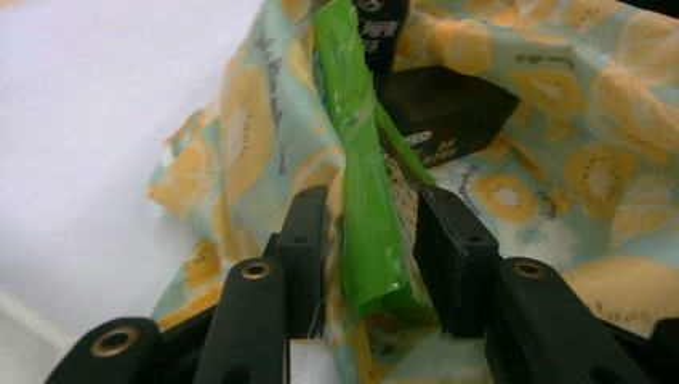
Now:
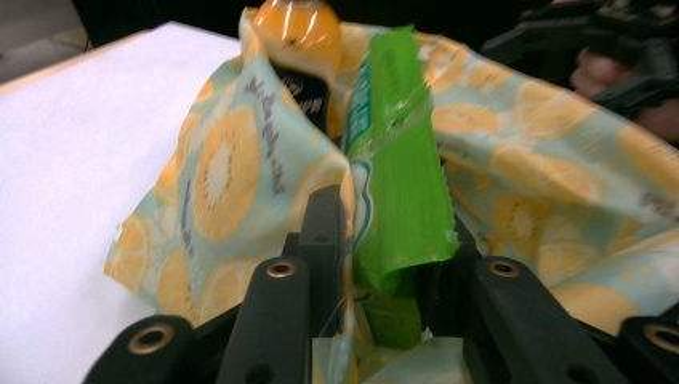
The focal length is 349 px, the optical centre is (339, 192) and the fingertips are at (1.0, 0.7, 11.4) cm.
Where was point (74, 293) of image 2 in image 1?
[117, 203]
